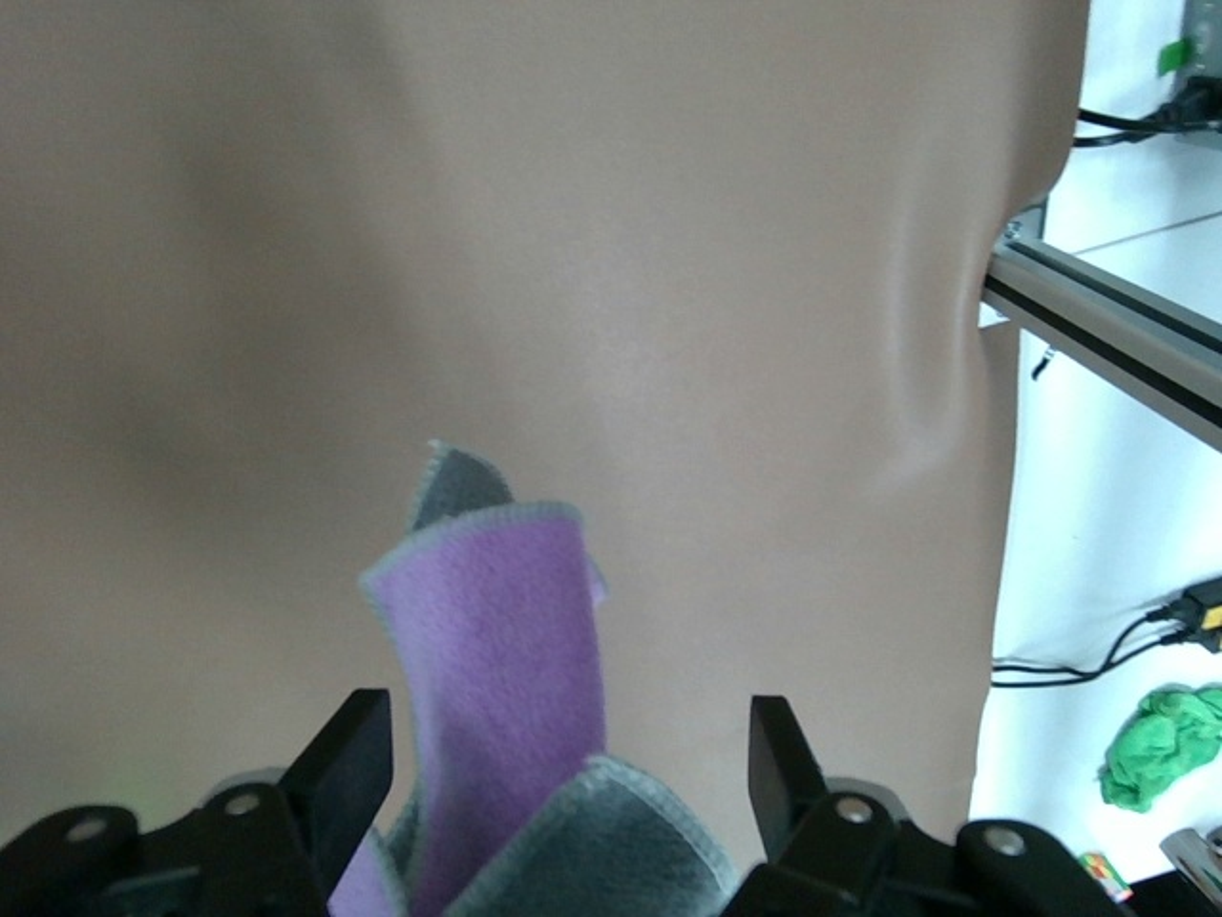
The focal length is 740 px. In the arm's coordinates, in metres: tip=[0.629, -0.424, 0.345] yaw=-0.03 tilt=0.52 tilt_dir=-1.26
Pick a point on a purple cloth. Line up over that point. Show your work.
Purple cloth: pixel (482, 600)
Where the gripper would land: (544, 603)
Error right in the image: about -0.016 m
Error up in the image: about 0.001 m
Image right, in the arm's axes = (cos(yaw), sin(yaw)) = (cos(-0.03), sin(-0.03)) = (1.000, -0.030)
Image up, in the arm's axes = (-sin(yaw), cos(yaw)) = (0.030, 1.000)
Move = error right * image right + error up * image up = -0.016 * (1.000, -0.030) + 0.001 * (0.030, 1.000) = (-0.016, 0.001) m
New position = tip + move = (0.629, -0.424) + (-0.016, 0.001) = (0.613, -0.423) m
Length of the move = sqrt((-0.016)^2 + 0.001^2) = 0.016 m
Lined up before moving (within 0.02 m)? 0.016 < 0.02, so yes
